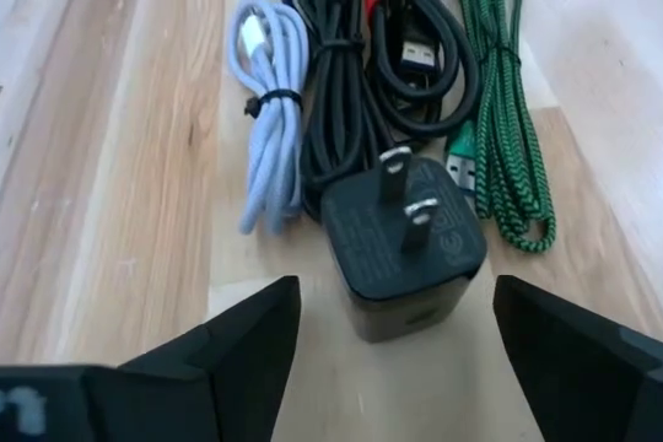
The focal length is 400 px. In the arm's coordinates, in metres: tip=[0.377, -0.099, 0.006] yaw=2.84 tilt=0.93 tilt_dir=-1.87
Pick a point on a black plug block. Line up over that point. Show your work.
Black plug block: pixel (402, 246)
Spot straight below the gripper: (401, 294)
Offset right in the image ≈ -0.002 m
Offset up in the image ≈ -0.001 m
Image right, in the arm's axes = (cos(yaw), sin(yaw)) = (cos(2.84), sin(2.84)) = (-0.955, 0.297)
Image up, in the arm's axes = (-sin(yaw), cos(yaw)) = (-0.297, -0.955)
Move = offset right · image right + offset up · image up = -0.002 · (-0.955, 0.297) + (-0.001) · (-0.297, -0.955) = (0.002, 0.000) m
Target = tip + move = (0.377, -0.099) + (0.002, 0.000) = (0.379, -0.099) m
Length of the move = √(0.002² + 0.000²) = 0.002 m
Already lined up (within 0.02 m)? 0.002 < 0.02, so yes
